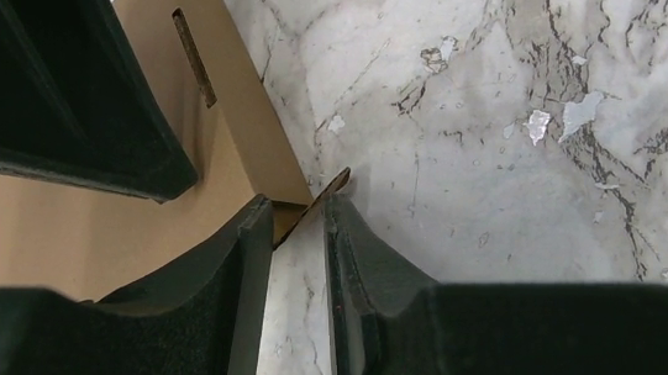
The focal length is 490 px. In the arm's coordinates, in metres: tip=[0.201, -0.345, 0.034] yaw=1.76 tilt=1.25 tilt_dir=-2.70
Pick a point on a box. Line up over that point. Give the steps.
Box: pixel (77, 242)
Where the gripper would land: (338, 213)
Error right in the image ≈ -0.102 m
Error up in the image ≈ -0.008 m
Image right, in the arm's axes = (cos(yaw), sin(yaw)) = (cos(1.76), sin(1.76)) = (-0.188, 0.982)
Image up, in the arm's axes = (-sin(yaw), cos(yaw)) = (-0.982, -0.188)
Move = error right × image right + error up × image up = -0.102 × (-0.188, 0.982) + (-0.008) × (-0.982, -0.188) = (0.027, -0.099) m
New position = tip + move = (0.201, -0.345) + (0.027, -0.099) = (0.228, -0.444) m
Length of the move = √(0.027² + (-0.099)²) = 0.103 m
Already lined up (within 0.02 m)? 0.103 ≥ 0.02, so no
